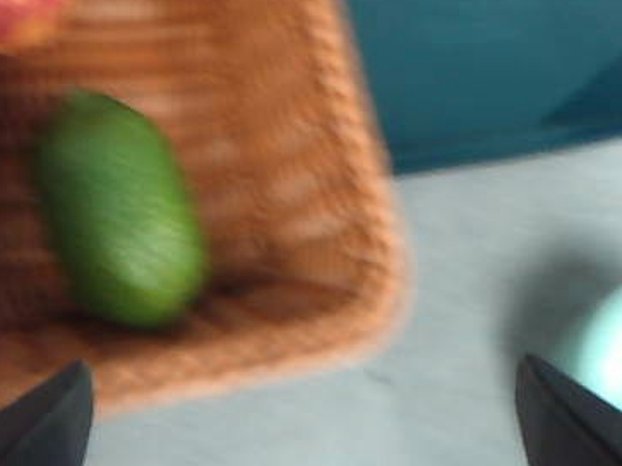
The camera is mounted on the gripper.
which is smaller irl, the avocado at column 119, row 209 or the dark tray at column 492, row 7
avocado
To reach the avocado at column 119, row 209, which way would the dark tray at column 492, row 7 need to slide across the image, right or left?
left
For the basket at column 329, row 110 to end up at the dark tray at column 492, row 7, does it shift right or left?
right
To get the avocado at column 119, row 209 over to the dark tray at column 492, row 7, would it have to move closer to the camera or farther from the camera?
farther
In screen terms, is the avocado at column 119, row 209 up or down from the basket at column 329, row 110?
down
